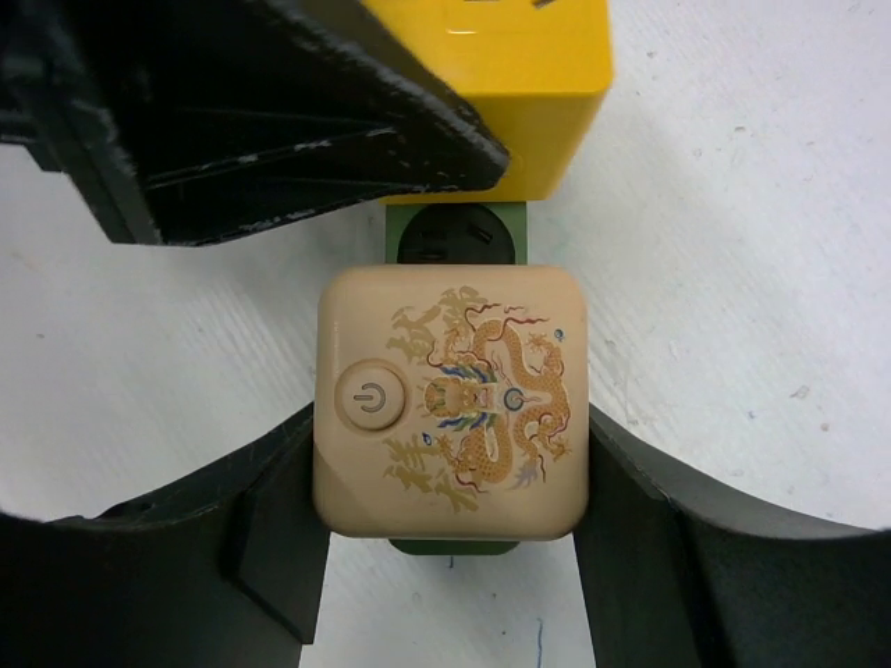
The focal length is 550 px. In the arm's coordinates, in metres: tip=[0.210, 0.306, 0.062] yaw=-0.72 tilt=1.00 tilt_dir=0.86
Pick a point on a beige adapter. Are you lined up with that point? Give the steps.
Beige adapter: at (448, 404)
Where the gripper would land if lowered straight down: (451, 408)
Error right in the image ≈ 0.001 m
Error up in the image ≈ 0.001 m
Image right, in the arm's axes = (cos(yaw), sin(yaw)) = (cos(-0.72), sin(-0.72)) = (0.752, -0.659)
Image up, in the arm's axes = (-sin(yaw), cos(yaw)) = (0.659, 0.752)
Move = error right · image right + error up · image up = 0.001 · (0.752, -0.659) + 0.001 · (0.659, 0.752) = (0.001, 0.000) m
Goal = tip + move = (0.210, 0.306) + (0.001, 0.000) = (0.211, 0.306) m
Distance to move = √(0.001² + 0.000²) = 0.001 m
Lined up (within 0.02 m)? 0.001 < 0.02, so yes
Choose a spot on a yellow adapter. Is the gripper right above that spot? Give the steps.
Yellow adapter: at (557, 68)
Where the gripper would land if lowered straight down: (451, 408)
Error right in the image ≈ 0.023 m
Error up in the image ≈ 0.069 m
Image right, in the arm's axes = (cos(yaw), sin(yaw)) = (cos(-0.72), sin(-0.72)) = (0.752, -0.659)
Image up, in the arm's axes = (-sin(yaw), cos(yaw)) = (0.659, 0.752)
Move = error right · image right + error up · image up = 0.023 · (0.752, -0.659) + 0.069 · (0.659, 0.752) = (0.063, 0.037) m
Goal = tip + move = (0.210, 0.306) + (0.063, 0.037) = (0.273, 0.343) m
Distance to move = √(0.063² + 0.037²) = 0.073 m
Lined up (within 0.02 m)? 0.073 ≥ 0.02, so no
